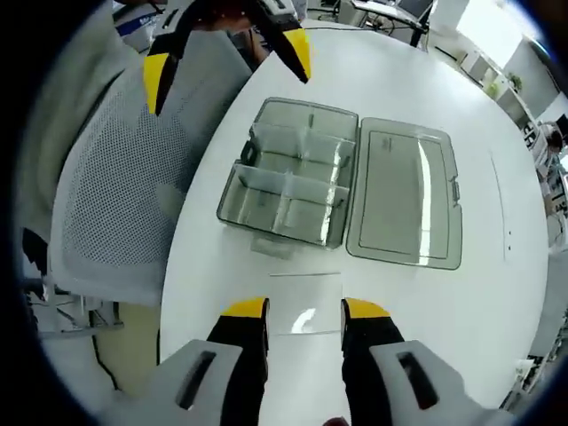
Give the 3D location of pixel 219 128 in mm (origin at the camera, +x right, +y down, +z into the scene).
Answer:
(-119, -132, 244)

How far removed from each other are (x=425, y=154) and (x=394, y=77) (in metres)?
0.280

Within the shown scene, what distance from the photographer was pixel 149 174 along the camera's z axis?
18.8cm

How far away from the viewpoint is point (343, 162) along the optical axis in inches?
8.29

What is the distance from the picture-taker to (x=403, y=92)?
279mm

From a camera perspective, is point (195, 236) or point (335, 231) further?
point (195, 236)

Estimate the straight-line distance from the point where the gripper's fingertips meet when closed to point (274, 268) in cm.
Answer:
7.7

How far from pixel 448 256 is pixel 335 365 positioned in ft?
0.565

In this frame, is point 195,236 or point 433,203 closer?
point 433,203

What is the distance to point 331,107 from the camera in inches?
7.70

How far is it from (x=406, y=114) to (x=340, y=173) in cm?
19.7

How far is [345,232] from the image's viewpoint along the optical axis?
163 mm

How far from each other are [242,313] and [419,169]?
8.27 inches

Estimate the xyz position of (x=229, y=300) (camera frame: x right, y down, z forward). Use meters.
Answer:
(-0.077, 0.095, 0.184)

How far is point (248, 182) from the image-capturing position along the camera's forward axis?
20.1cm

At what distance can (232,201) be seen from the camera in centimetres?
18.3

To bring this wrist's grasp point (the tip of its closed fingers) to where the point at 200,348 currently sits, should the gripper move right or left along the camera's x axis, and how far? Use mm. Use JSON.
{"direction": "left", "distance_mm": 48}

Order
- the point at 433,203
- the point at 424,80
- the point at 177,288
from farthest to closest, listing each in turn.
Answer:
1. the point at 424,80
2. the point at 177,288
3. the point at 433,203

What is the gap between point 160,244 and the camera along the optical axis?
0.662 ft

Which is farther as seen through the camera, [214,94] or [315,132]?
[214,94]

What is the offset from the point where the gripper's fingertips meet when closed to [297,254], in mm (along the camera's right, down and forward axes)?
(-11, -13, 72)

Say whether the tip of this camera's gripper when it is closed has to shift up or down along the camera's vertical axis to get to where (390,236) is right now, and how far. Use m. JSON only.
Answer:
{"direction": "up", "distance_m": 0.036}

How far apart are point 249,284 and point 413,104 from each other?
1.366ft

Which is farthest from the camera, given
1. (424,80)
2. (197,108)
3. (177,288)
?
(424,80)

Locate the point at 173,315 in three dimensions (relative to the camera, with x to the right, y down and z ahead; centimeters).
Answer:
(-15.9, 12.9, 17.5)

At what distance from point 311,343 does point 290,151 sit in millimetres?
227

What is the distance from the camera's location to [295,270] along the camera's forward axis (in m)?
0.195
